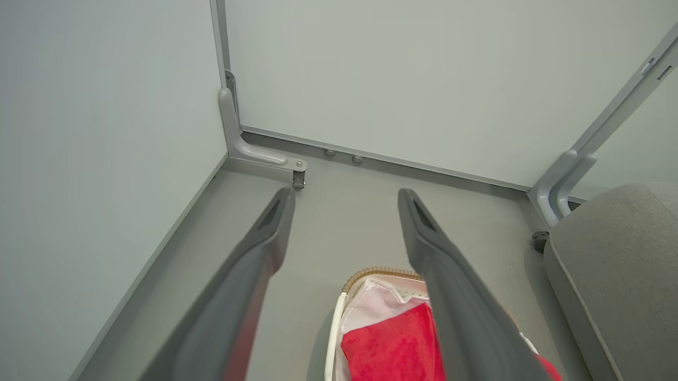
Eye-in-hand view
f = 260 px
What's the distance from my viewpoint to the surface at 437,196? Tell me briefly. From the lens, the surface at 437,196 is about 80.8cm away.
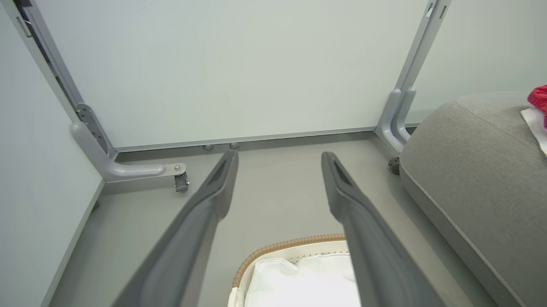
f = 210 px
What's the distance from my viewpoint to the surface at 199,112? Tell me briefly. From the lens, the surface at 199,112 is about 62.1cm away.
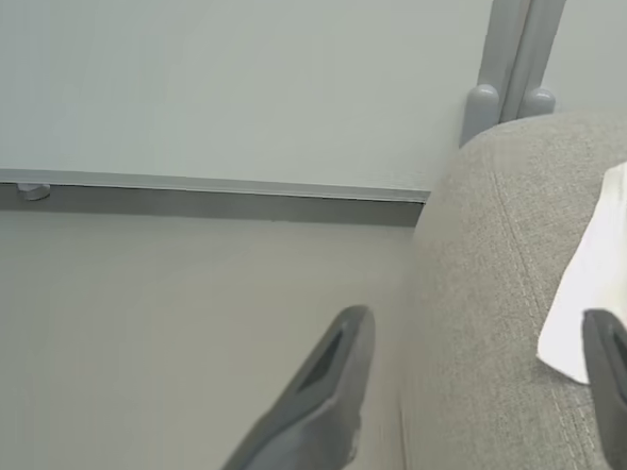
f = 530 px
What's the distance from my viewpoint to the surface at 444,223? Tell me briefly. From the lens, the surface at 444,223 is about 34.0cm away.
